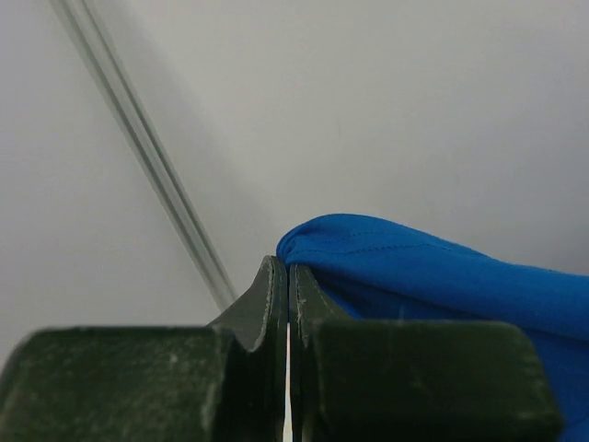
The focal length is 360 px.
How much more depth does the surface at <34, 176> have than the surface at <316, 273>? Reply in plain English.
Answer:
How much farther the surface at <34, 176> is than the surface at <316, 273> from the camera: 237 mm.
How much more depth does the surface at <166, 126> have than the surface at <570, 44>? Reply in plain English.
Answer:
How much farther the surface at <166, 126> is than the surface at <570, 44> from the camera: 162 mm.
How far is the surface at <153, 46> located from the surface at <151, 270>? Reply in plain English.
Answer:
From the surface at <153, 46> to the surface at <151, 270> it is 293 mm.
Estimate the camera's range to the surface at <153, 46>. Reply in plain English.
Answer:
The estimated depth of the surface at <153, 46> from the camera is 445 mm.
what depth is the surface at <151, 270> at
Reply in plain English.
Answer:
The surface at <151, 270> is at a depth of 505 mm.
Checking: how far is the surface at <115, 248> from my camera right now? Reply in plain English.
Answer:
As far as I can tell, the surface at <115, 248> is 454 mm from the camera.
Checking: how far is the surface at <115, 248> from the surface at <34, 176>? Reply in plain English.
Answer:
The surface at <115, 248> and the surface at <34, 176> sit about 122 mm from each other.
